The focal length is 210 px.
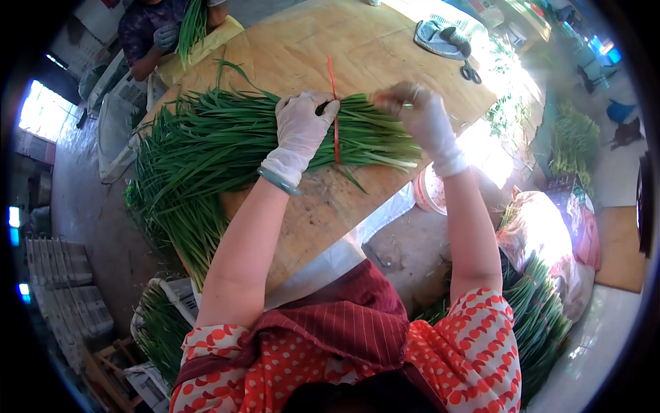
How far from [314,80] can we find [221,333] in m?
0.456

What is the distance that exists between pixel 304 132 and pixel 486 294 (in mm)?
310

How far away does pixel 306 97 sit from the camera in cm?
25.5

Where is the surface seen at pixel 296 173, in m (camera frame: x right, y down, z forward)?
(-0.046, -0.040, 0.263)

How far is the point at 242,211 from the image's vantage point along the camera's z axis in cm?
24.4

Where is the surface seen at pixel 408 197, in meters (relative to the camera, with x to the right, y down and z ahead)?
(0.283, -0.031, 0.747)

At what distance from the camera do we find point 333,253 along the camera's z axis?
0.371 m

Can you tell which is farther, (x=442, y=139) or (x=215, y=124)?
(x=215, y=124)

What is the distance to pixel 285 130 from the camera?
26.8 cm

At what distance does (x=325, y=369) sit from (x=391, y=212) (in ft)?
2.250

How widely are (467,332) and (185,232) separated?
45.0 cm

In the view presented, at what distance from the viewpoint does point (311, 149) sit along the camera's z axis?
26.6cm

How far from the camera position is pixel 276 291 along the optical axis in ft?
1.171

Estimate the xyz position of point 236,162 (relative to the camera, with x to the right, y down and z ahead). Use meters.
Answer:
(-0.162, -0.073, 0.324)

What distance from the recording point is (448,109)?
0.375m

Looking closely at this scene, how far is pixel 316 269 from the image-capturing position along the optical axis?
36.4 cm

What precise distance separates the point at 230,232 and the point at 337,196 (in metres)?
0.187

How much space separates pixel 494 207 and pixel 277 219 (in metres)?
1.050

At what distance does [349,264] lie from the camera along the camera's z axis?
37.0 centimetres
